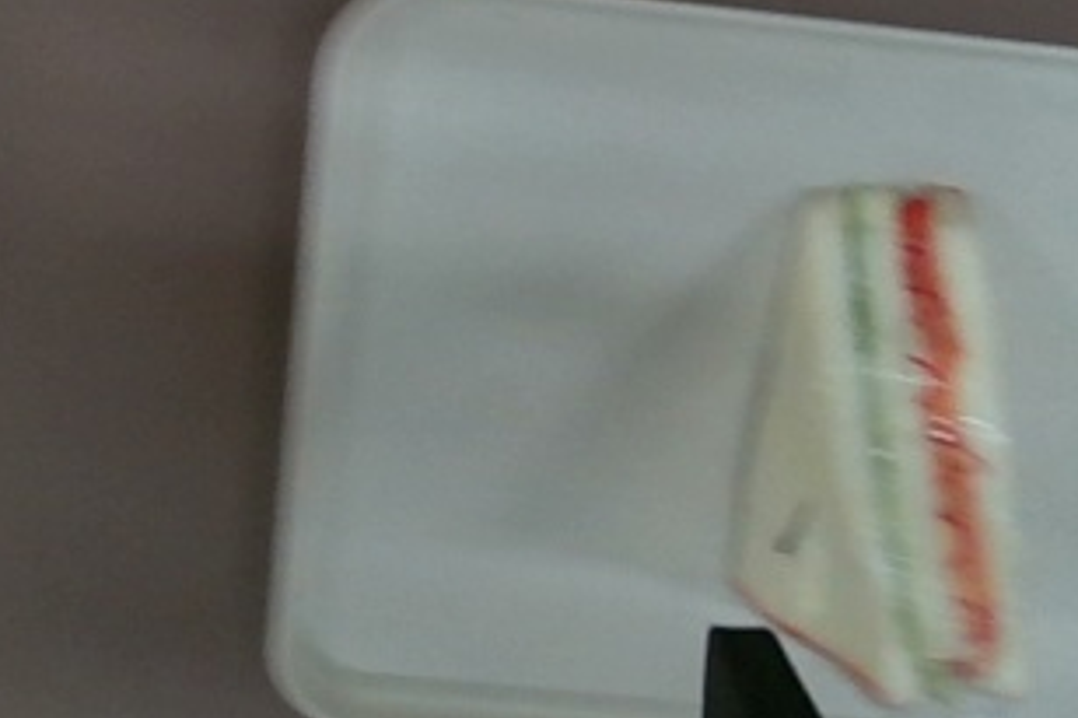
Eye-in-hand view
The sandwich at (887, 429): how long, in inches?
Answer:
around 5.8 inches
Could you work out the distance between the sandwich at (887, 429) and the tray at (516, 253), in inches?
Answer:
around 4.7 inches
